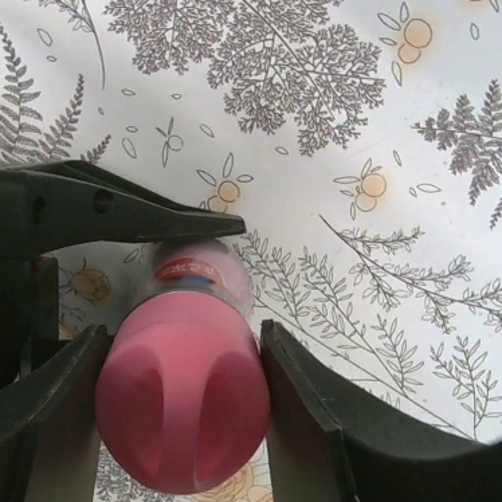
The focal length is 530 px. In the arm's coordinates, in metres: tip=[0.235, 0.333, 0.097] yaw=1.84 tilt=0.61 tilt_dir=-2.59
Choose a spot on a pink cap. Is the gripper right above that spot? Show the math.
Pink cap: at (181, 403)
Spot straight below the gripper: (184, 335)
Error right in the picture ≈ 0.006 m
Error up in the picture ≈ -0.001 m
Picture right, in the arm's axes = (cos(yaw), sin(yaw)) = (cos(1.84), sin(1.84)) = (-0.266, 0.964)
Picture up, in the arm's axes = (-sin(yaw), cos(yaw)) = (-0.964, -0.266)
Move = error right * picture right + error up * picture up = 0.006 * (-0.266, 0.964) + (-0.001) * (-0.964, -0.266) = (-0.001, 0.006) m
New position = tip + move = (0.235, 0.333) + (-0.001, 0.006) = (0.234, 0.339) m
Distance to move = sqrt((-0.001)^2 + 0.006^2) = 0.006 m
Lined up (within 0.02 m)? 0.006 < 0.02, so yes
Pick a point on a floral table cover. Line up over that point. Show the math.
Floral table cover: at (396, 104)
Spot straight below the gripper: (184, 335)
Error right in the picture ≈ 0.065 m
Error up in the picture ≈ 0.064 m
Picture right, in the arm's axes = (cos(yaw), sin(yaw)) = (cos(1.84), sin(1.84)) = (-0.266, 0.964)
Picture up, in the arm's axes = (-sin(yaw), cos(yaw)) = (-0.964, -0.266)
Move = error right * picture right + error up * picture up = 0.065 * (-0.266, 0.964) + 0.064 * (-0.964, -0.266) = (-0.079, 0.046) m
New position = tip + move = (0.235, 0.333) + (-0.079, 0.046) = (0.156, 0.379) m
Distance to move = sqrt((-0.079)^2 + 0.046^2) = 0.091 m
Lined up before the move (within 0.02 m)? 0.091 >= 0.02, so no
